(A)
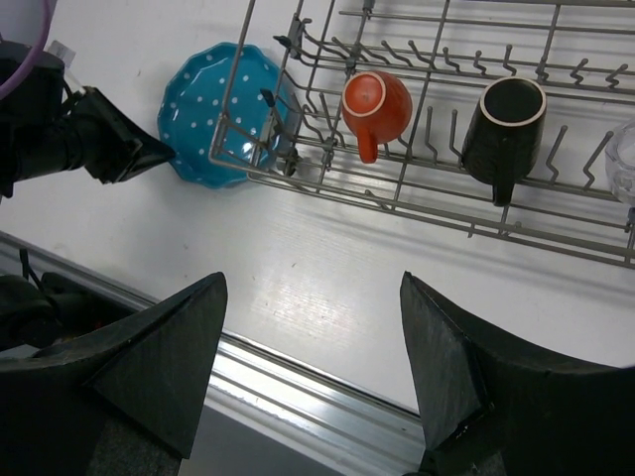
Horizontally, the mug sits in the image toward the right.
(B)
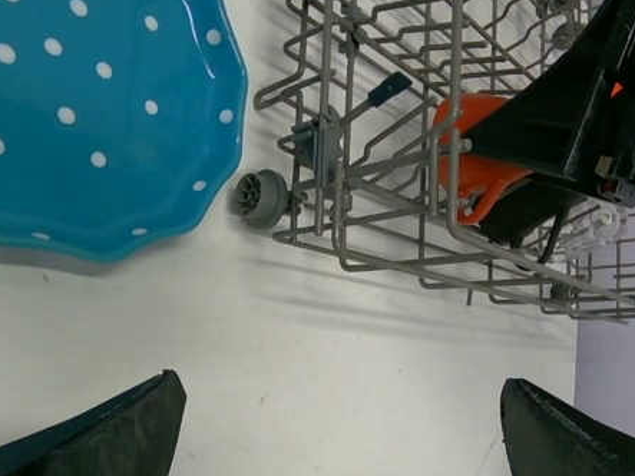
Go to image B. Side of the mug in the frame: right.
